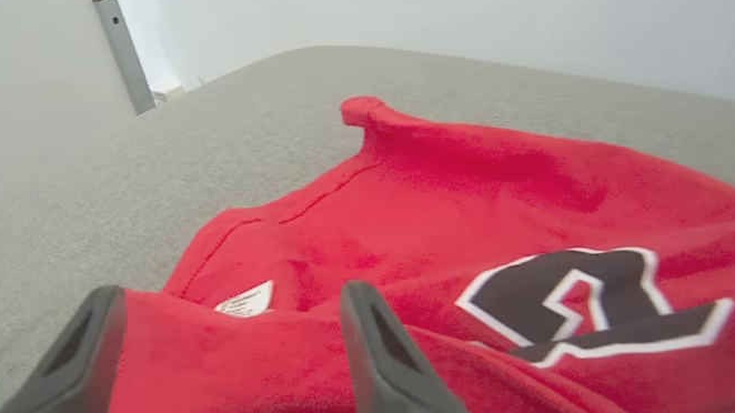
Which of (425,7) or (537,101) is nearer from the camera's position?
(537,101)

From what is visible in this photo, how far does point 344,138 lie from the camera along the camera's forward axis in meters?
0.383

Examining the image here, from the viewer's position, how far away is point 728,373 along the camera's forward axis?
147mm

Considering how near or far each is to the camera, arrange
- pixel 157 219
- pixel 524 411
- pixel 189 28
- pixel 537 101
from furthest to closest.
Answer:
1. pixel 189 28
2. pixel 537 101
3. pixel 157 219
4. pixel 524 411

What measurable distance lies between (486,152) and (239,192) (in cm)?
14.9

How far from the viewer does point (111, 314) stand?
0.093 meters

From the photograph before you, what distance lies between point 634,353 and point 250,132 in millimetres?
337

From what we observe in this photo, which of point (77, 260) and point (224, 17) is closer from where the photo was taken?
point (77, 260)

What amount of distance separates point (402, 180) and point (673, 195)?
0.116 metres

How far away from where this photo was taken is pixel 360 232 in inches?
10.50

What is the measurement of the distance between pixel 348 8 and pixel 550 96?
396 millimetres

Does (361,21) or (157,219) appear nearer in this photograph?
(157,219)

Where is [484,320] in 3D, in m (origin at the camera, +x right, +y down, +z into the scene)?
(0.036, 0.035, 0.173)

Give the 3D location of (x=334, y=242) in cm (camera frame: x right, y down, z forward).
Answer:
(-1.5, 1.7, 26.3)

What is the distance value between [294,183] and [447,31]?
0.367 meters

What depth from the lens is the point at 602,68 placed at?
543mm

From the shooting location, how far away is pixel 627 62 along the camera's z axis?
1.730ft

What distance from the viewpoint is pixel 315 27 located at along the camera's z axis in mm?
767

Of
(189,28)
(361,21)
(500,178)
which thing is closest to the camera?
(500,178)

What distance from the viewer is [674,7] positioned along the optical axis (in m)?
0.489

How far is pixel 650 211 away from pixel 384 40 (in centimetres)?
51.0

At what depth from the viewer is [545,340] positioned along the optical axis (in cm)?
15.9

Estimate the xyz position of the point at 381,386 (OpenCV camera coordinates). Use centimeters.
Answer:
(0.3, 2.8, 8.3)
